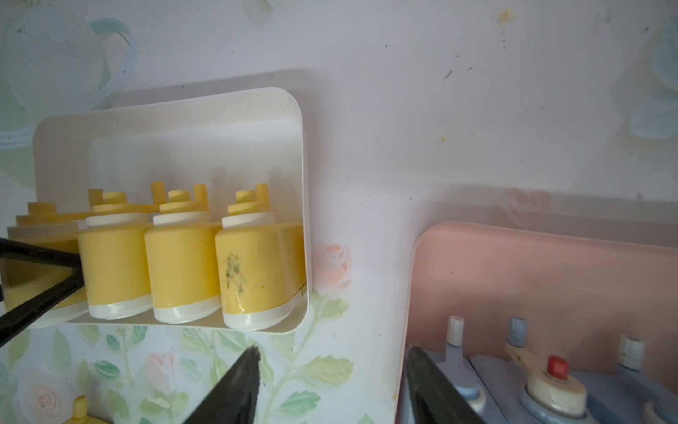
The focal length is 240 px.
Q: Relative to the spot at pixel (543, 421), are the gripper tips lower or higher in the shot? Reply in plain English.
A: The gripper tips are higher in the shot.
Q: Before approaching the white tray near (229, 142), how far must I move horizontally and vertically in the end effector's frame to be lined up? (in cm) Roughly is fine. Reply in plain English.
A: The alignment correction needed for the white tray near (229, 142) in the gripper's own frame is 11 centimetres to the left and 5 centimetres up.
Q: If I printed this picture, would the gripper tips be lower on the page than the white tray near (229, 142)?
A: Yes.
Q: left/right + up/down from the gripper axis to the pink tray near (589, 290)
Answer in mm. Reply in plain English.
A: In the gripper's own frame, pointing the fingers straight at the pink tray near (589, 290) calls for a shift of 207 millimetres to the right and 45 millimetres down.
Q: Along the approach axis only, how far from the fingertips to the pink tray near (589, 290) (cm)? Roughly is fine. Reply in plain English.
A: Along the tool axis, the pink tray near (589, 290) sits beyond the tool tip by 9 centimetres.
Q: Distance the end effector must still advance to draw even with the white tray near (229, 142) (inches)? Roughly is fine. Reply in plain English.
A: Along the tool axis, the white tray near (229, 142) sits beyond the tool tip by 7 inches.
